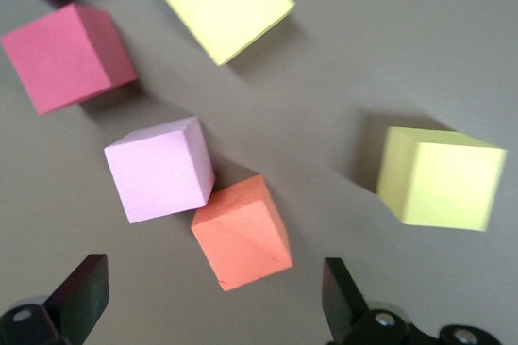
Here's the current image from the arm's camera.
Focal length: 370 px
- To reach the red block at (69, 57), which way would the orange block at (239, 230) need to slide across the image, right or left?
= left
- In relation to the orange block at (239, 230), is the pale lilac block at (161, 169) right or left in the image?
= left
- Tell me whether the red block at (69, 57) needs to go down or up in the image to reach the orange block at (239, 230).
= down
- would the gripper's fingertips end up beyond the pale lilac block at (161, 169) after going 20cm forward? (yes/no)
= Yes
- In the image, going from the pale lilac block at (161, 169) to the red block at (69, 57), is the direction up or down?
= up
